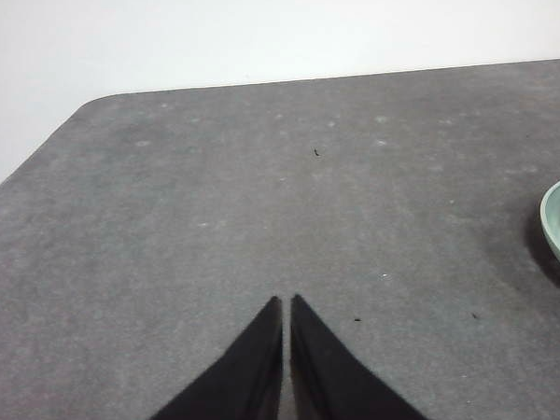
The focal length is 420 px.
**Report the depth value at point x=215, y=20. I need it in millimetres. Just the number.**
645

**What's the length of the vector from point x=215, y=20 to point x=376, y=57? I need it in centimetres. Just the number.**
26.2

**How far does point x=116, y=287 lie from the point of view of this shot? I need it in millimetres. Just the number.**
308

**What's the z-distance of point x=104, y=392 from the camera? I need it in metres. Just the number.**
0.238

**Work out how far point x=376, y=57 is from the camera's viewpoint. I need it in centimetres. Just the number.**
68.7

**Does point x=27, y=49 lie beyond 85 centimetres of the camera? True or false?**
False

